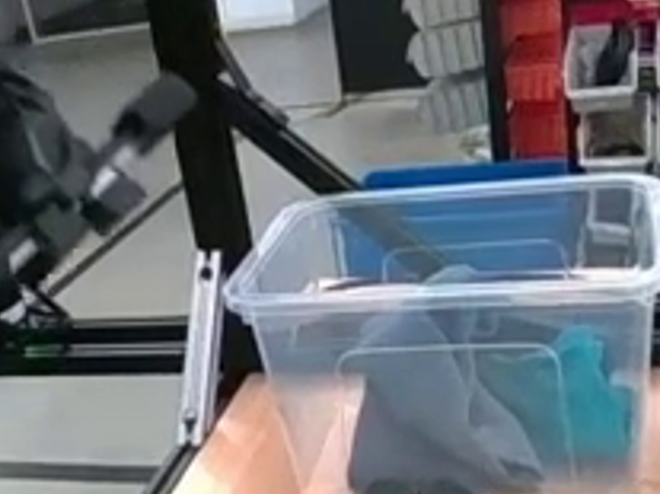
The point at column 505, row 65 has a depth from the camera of two hundred seventy-nine centimetres.
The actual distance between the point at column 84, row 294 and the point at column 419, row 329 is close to two hundred ninety-seven centimetres.
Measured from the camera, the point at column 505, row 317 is fifty-six centimetres away.
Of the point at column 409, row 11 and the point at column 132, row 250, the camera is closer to the point at column 409, row 11.
